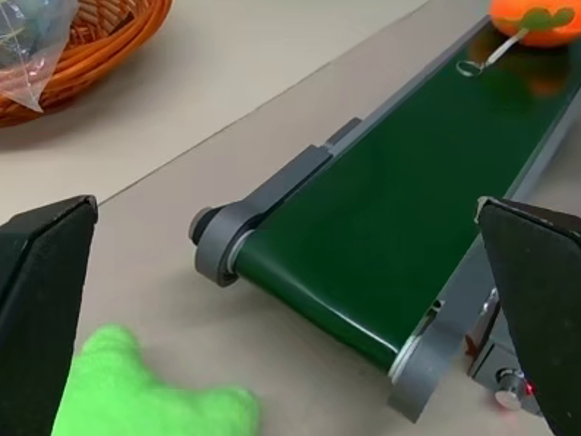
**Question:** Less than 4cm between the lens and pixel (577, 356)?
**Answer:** nope

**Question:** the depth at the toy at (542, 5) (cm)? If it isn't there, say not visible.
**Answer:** 38.9

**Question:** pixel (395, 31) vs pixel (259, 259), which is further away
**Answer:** pixel (395, 31)

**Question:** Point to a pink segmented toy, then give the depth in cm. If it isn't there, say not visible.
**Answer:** not visible

